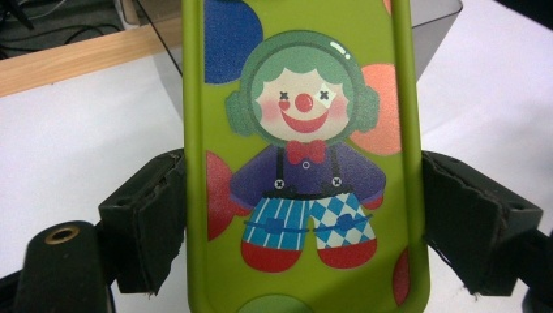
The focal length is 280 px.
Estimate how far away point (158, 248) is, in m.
0.065
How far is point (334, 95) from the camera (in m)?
0.084
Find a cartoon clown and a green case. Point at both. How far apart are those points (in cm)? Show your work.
Cartoon clown: at (304, 101), depth: about 8.4 cm
Green case: at (305, 218), depth: about 8.1 cm
Gap across the image: about 3.4 cm
Depth gap = 8.4 - 8.1 = 0.3 cm
Straight-line distance = sqrt(gap across the image^2 + depth gap^2) = sqrt(3.4^2 + 0.3^2) = 3.4 cm
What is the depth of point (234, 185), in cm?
8.1
